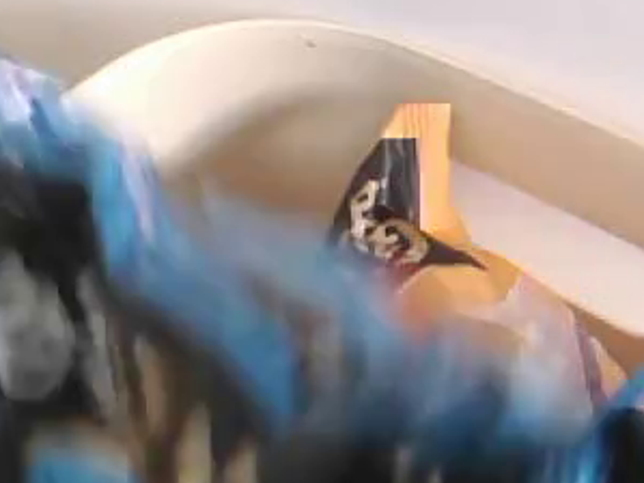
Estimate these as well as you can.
Pixel (x=509, y=171) sits 9.1 inches from the camera.
The camera sees pixel (x=259, y=24) at a depth of 9.3 inches.
Along the camera's viewing axis, pixel (x=216, y=195) is 10.0 inches out.
The distance of pixel (x=550, y=231) from pixel (x=216, y=195) is about 3.1 inches.
Pixel (x=462, y=113) sits 9.1 inches from the camera.
The depth of pixel (x=408, y=242) is 8.4 inches.
